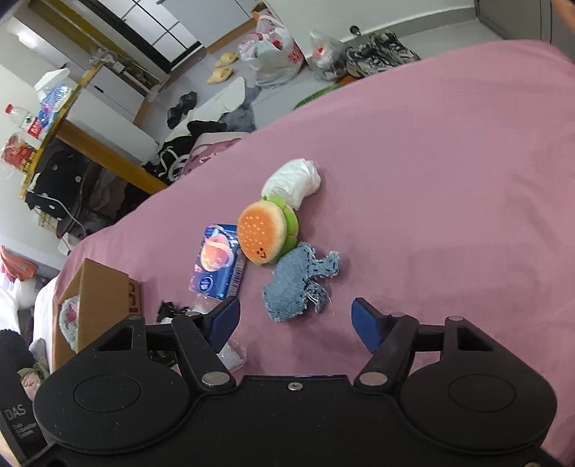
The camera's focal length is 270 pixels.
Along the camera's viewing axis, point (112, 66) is 176.7 cm out.
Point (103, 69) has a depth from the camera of 167.2 cm.
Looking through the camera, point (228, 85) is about 135.5 cm away.
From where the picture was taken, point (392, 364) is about 6.3 cm away.
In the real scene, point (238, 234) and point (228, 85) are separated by 147.7 cm, point to point.
